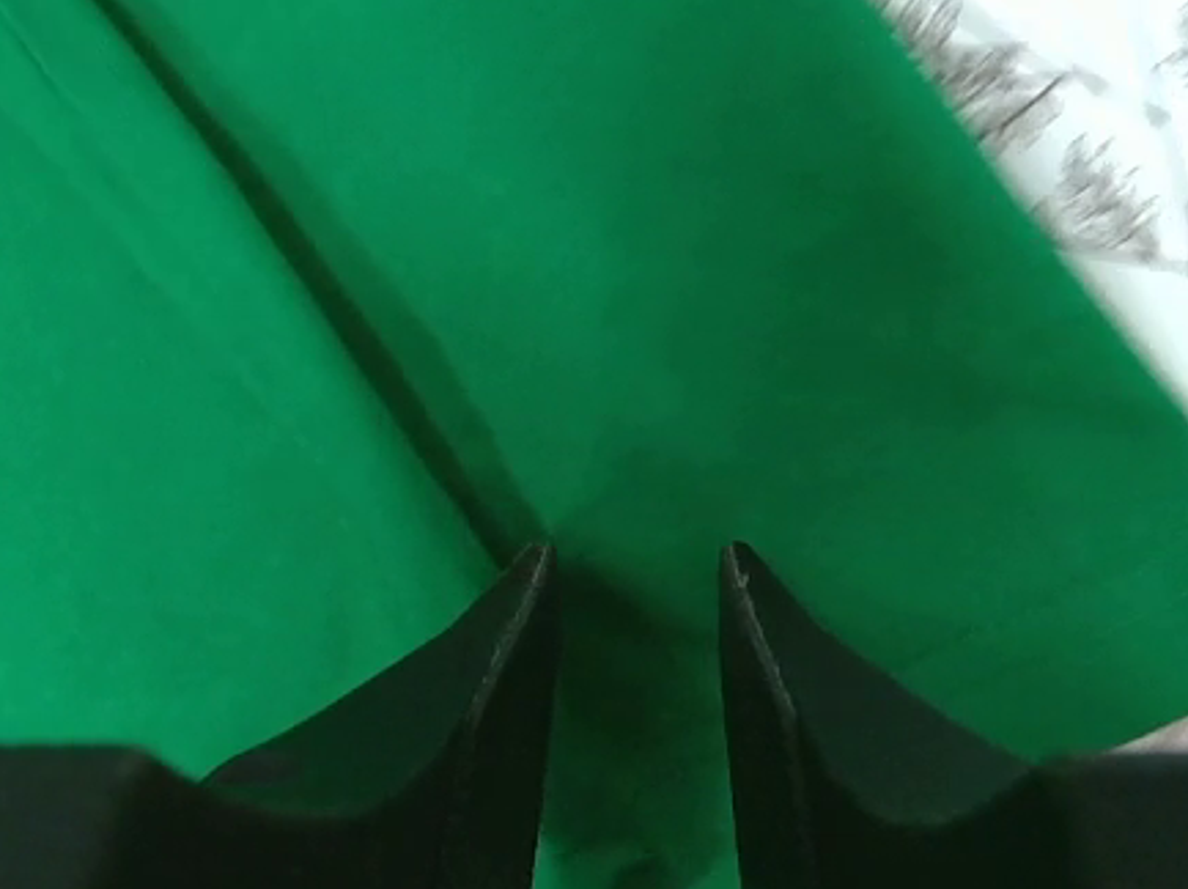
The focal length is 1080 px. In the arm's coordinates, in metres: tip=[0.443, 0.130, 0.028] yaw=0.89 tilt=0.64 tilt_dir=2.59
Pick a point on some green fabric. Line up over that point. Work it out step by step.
Green fabric: at (330, 179)
Where the gripper would land: (642, 544)
Offset right in the image ≈ -0.043 m
Offset up in the image ≈ 0.051 m
Image right, in the arm's axes = (cos(yaw), sin(yaw)) = (cos(0.89), sin(0.89)) = (0.629, 0.777)
Image up, in the arm's axes = (-sin(yaw), cos(yaw)) = (-0.777, 0.629)
Move = offset right × image right + offset up × image up = -0.043 × (0.629, 0.777) + 0.051 × (-0.777, 0.629) = (-0.067, -0.001) m
New position = tip + move = (0.443, 0.130) + (-0.067, -0.001) = (0.376, 0.129) m
Distance to move = √((-0.067)² + (-0.001)²) = 0.067 m
Lined up before moving (within 0.02 m)? 0.067 ≥ 0.02, so no
